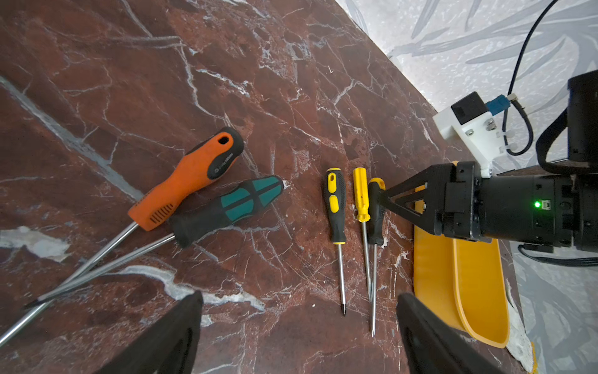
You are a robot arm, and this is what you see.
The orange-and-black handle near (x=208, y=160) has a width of 0.023 m.
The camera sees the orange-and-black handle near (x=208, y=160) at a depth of 0.165 m.
